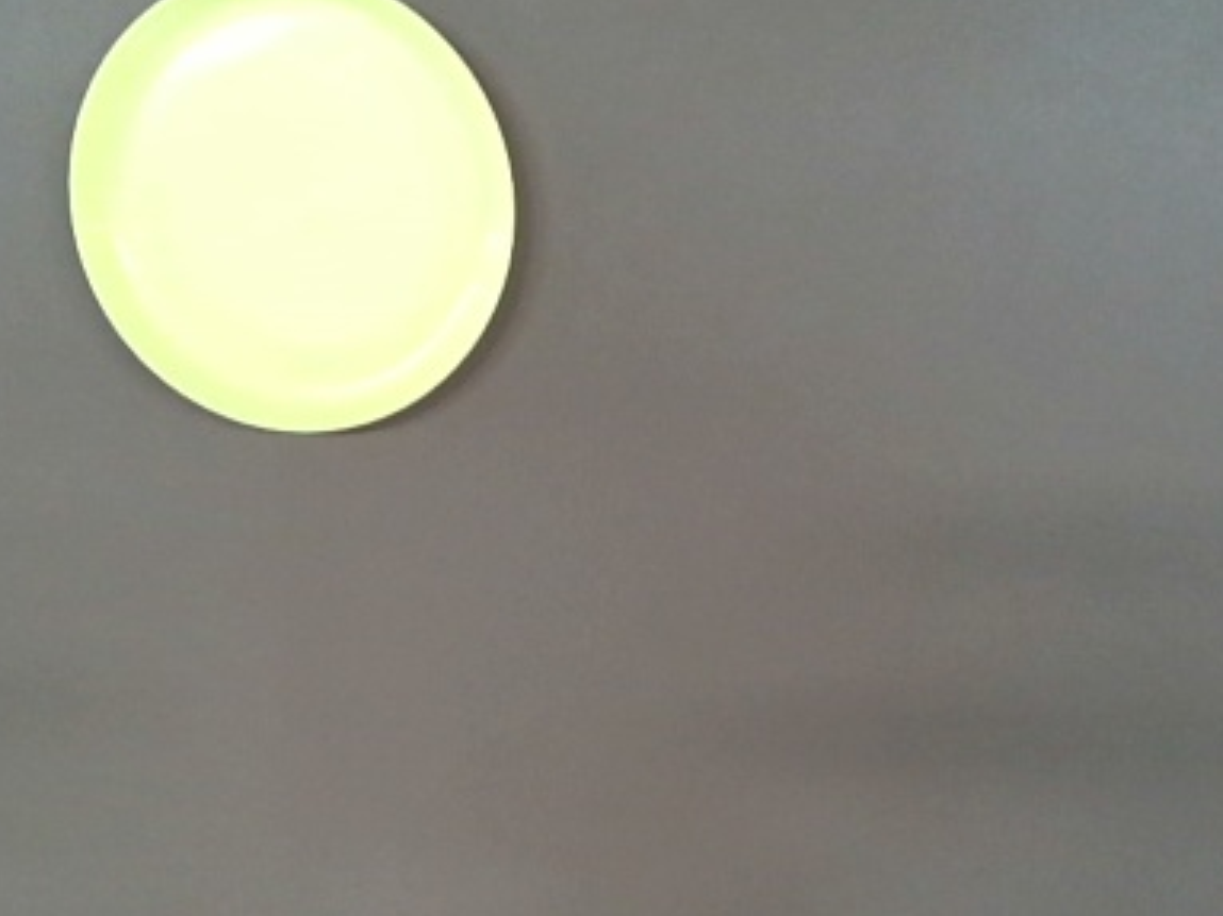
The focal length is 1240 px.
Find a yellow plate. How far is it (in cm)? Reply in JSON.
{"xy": [288, 177], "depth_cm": 52.3}
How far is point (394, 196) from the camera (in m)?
0.526
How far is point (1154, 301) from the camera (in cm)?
54.6
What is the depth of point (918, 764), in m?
0.623
